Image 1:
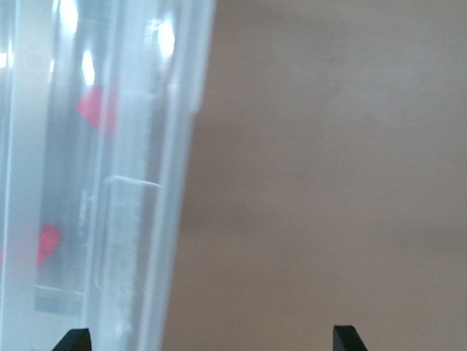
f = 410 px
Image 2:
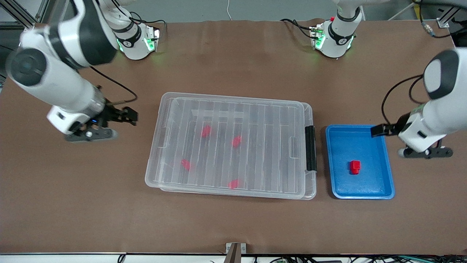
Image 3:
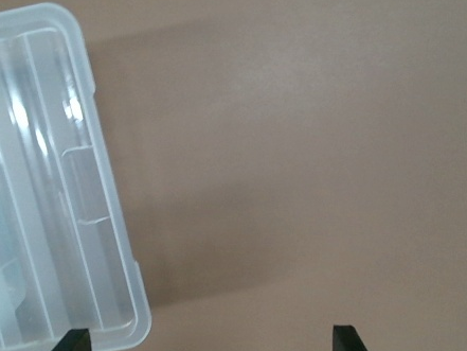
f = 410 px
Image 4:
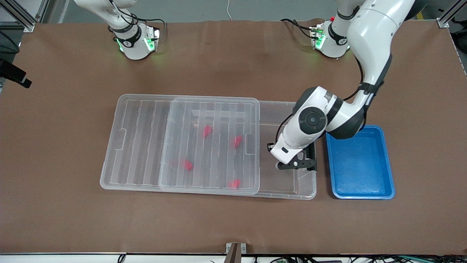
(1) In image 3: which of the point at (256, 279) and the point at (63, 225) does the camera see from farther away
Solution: the point at (256, 279)
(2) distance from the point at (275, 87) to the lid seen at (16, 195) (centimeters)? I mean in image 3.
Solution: 38.0 cm
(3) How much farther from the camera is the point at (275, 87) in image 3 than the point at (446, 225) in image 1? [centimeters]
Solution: 16.2 cm
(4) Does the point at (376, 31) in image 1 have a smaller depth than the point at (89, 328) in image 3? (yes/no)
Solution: yes
